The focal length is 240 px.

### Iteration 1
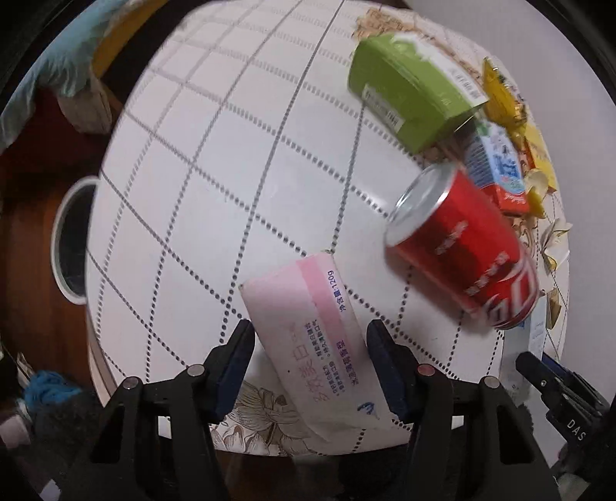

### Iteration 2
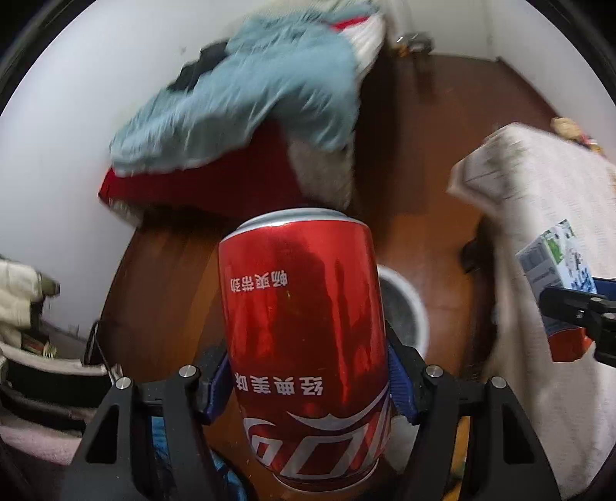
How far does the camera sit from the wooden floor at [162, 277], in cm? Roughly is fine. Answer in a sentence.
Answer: It's roughly 105 cm from the lens.
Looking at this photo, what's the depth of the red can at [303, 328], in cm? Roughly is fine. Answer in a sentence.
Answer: The depth is 7 cm.
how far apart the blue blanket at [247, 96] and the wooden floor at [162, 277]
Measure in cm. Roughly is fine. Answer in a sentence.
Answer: It comes to 101 cm.
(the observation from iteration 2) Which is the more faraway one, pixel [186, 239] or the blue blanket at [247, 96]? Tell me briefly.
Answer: pixel [186, 239]
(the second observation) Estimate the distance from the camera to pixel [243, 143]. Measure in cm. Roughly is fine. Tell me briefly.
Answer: Close to 50 cm.
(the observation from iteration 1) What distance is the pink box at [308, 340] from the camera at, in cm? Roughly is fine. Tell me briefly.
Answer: Somewhere near 11 cm.
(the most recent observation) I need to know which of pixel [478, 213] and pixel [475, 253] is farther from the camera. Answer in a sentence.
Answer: My answer is pixel [478, 213].
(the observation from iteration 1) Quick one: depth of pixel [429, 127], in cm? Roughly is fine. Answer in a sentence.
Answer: Pixel [429, 127] sits about 13 cm away.
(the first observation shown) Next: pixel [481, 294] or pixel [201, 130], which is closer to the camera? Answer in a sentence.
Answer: That would be pixel [481, 294].
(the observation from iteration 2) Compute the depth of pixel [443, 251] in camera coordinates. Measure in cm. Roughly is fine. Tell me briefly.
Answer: Depth: 63 cm.
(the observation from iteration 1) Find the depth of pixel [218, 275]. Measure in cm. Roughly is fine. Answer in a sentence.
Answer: Pixel [218, 275] sits about 15 cm away.
